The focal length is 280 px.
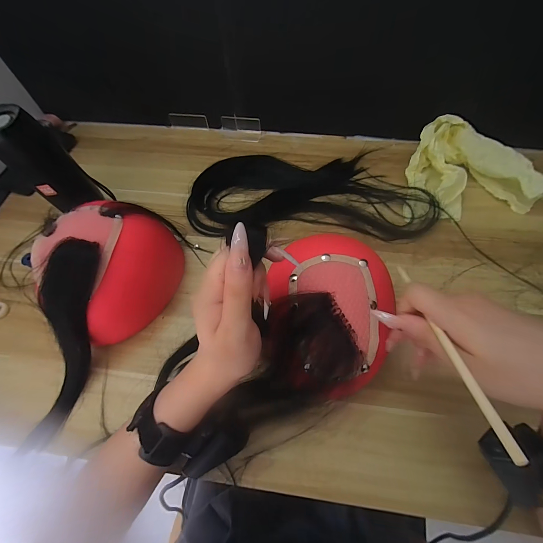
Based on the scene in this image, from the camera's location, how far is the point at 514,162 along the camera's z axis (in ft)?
1.46

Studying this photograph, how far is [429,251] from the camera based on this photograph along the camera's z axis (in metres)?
0.43

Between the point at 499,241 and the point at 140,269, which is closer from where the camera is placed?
the point at 140,269

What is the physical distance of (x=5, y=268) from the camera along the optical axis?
1.502ft

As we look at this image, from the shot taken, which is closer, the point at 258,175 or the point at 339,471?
the point at 339,471

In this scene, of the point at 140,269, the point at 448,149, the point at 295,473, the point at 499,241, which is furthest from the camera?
the point at 448,149

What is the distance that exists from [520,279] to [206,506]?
23.87 inches

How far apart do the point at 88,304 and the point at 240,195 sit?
298mm

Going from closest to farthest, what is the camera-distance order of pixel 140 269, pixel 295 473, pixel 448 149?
1. pixel 295 473
2. pixel 140 269
3. pixel 448 149

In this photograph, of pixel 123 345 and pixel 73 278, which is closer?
pixel 73 278

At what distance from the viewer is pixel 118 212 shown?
0.35 m

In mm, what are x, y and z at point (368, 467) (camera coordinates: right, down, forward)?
(111, 224, 318)

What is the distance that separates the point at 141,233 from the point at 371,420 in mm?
367

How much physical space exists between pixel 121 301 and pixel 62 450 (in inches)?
7.25

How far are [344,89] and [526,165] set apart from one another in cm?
41.4

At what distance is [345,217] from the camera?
46.7 centimetres

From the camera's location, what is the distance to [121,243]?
33.6 centimetres

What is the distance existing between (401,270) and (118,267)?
15.43 inches

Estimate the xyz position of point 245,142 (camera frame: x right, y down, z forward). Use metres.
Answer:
(-0.054, -0.265, 0.573)

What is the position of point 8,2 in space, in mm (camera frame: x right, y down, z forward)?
(-538, -551, 570)

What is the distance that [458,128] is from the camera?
489mm

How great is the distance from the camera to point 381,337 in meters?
0.28

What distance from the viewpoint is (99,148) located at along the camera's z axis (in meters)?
0.57
